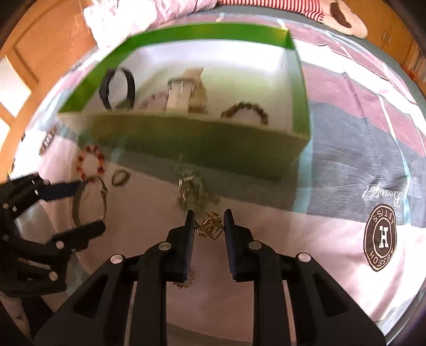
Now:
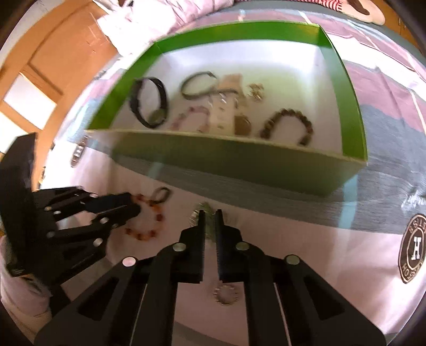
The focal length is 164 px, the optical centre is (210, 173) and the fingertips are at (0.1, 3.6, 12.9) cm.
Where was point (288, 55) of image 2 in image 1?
[255, 56]
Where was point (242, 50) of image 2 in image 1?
[215, 49]
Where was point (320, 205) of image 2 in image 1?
[275, 190]
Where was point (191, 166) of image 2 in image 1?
[149, 150]
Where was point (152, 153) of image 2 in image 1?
[115, 138]
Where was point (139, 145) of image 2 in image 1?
[104, 130]
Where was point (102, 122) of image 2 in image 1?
[73, 107]
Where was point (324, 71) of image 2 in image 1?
[286, 71]
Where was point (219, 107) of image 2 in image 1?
[177, 94]
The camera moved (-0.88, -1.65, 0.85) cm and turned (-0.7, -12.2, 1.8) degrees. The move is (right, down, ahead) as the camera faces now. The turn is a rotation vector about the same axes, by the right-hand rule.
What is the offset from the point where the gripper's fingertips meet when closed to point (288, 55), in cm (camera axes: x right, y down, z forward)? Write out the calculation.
Match in image 1: (255, 56)
Lens distortion: too large to triangulate
Depth by eye ~ 17.2 cm
Right of the camera ~ 11.3 cm
Down from the camera ~ -17.2 cm
From the fingertips = (right, down, depth) - fingertips = (11.3, -17.2, 17.2) - (0.1, 3.6, 12.9) = (11.2, -20.8, 4.3) cm
Would the fingertips close on that exact spot? no
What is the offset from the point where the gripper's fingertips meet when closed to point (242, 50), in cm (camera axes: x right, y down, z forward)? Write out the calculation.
Match in image 1: (215, 49)
Lens distortion: too large to triangulate
Depth by eye ~ 19.4 cm
Right of the camera ~ 5.0 cm
Down from the camera ~ -18.6 cm
From the fingertips = (right, down, depth) - fingertips = (5.0, -18.6, 19.4) - (0.1, 3.6, 12.9) = (4.9, -22.2, 6.5) cm
Would the fingertips close on that exact spot? no
